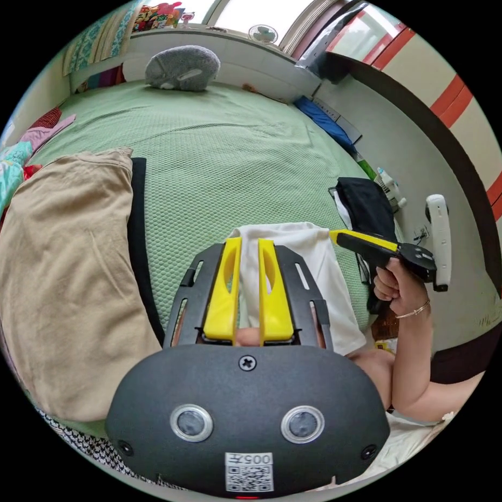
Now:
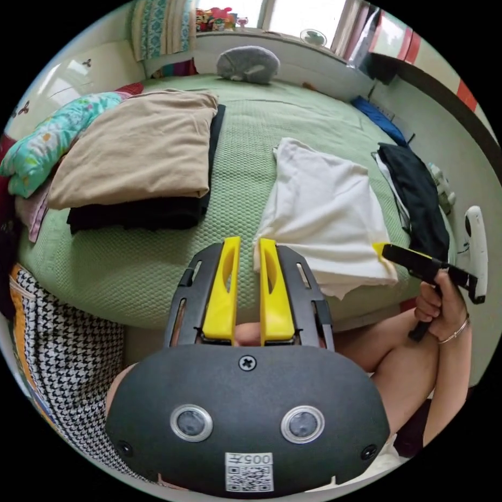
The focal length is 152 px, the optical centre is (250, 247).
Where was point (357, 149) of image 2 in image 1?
[314, 190]
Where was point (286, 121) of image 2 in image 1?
[231, 168]
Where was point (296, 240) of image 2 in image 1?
hidden
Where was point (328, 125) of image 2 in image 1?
[280, 157]
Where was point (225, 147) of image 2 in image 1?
[160, 260]
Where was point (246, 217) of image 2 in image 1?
hidden
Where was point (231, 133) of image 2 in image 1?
[161, 223]
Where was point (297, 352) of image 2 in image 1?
on the gripper
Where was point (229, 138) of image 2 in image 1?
[161, 238]
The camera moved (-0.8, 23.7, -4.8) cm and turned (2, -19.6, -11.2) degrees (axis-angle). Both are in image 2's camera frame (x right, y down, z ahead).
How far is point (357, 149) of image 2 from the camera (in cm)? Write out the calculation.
In image 1: (314, 190)
Lens distortion: too large to triangulate
Depth: about 39.9 cm
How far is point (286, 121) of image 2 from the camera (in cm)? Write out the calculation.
In image 1: (231, 168)
Lens distortion: too large to triangulate
Depth: about 38.8 cm
